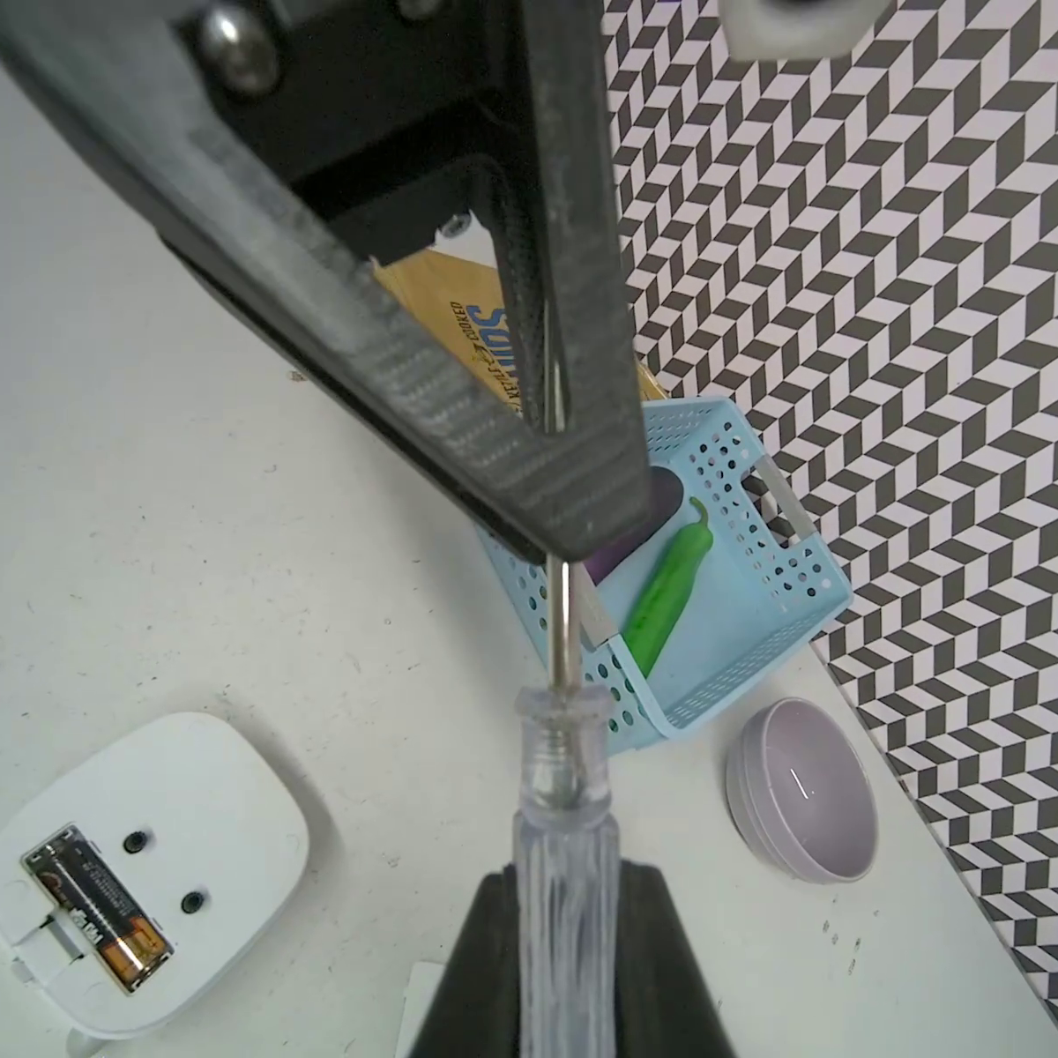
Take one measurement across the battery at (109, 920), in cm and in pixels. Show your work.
True size: about 6.1 cm
Edges: (46, 840), (152, 974)
Size in pixels = sqrt((152 - 46)^2 + (974 - 840)^2) = 171 px
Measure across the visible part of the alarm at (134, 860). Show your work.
True size: about 9.5 cm
Edges: (62, 776), (228, 969)
Size in pixels = sqrt((228 - 62)^2 + (969 - 776)^2) = 255 px
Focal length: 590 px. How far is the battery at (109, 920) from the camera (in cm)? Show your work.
Depth = focal length * true size / size in pixels = 590 * 6.1 / 171 = 21.0 cm
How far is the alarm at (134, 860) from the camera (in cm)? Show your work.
Depth = focal length * true size / size in pixels = 590 * 9.5 / 255 = 22.0 cm
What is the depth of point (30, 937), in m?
0.21
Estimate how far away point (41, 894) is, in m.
0.21
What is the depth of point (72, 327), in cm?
34.2
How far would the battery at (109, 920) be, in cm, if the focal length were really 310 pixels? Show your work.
Depth = focal length * true size / size in pixels = 310 * 6.1 / 171 = 11.1 cm
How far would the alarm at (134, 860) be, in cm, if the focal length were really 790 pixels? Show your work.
Depth = focal length * true size / size in pixels = 790 * 9.5 / 255 = 29.4 cm
